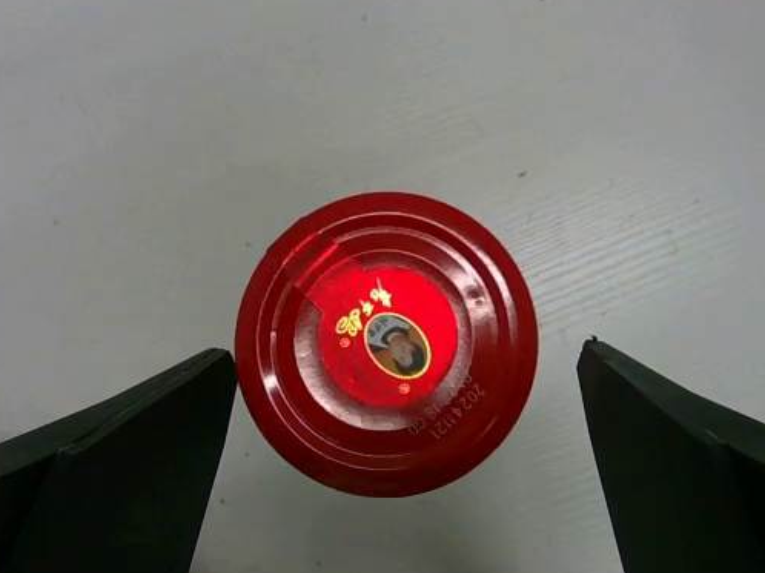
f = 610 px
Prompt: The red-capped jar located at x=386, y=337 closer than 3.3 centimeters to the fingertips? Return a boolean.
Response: True

